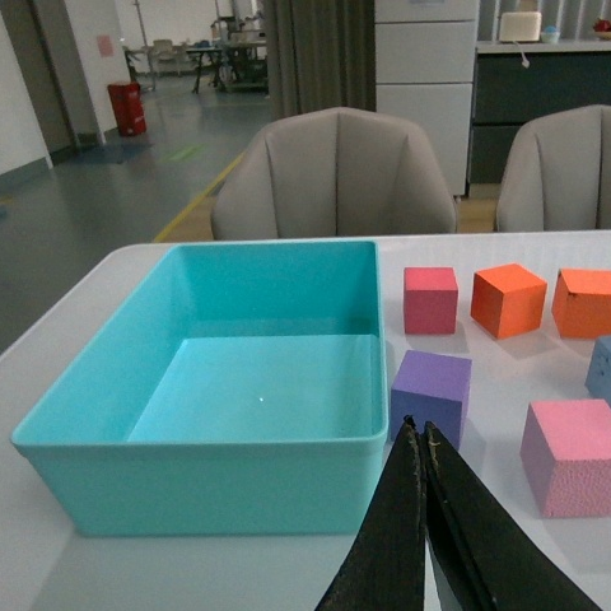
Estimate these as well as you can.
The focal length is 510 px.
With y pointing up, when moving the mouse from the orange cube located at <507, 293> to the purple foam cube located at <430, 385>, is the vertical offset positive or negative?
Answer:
negative
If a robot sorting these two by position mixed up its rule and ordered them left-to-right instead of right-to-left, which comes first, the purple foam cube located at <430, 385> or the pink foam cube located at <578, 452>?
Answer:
the purple foam cube
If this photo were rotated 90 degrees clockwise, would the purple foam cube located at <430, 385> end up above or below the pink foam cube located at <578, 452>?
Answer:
above
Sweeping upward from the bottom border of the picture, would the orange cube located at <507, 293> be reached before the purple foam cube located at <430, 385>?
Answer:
no
